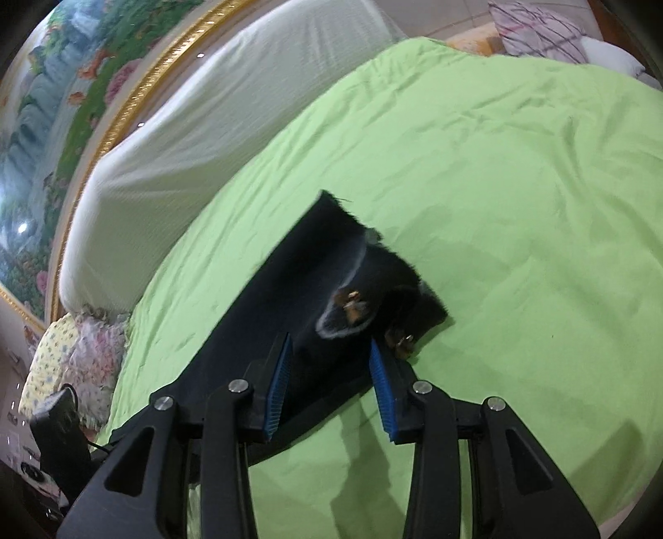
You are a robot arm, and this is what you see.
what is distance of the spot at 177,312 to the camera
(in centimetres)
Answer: 46.5 centimetres
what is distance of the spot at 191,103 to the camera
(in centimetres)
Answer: 42.0 centimetres
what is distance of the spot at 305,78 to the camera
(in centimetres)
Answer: 46.2 centimetres
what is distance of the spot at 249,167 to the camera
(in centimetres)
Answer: 53.8 centimetres
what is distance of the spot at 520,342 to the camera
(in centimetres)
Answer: 13.1 centimetres
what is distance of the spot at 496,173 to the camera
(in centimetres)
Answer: 19.6 centimetres
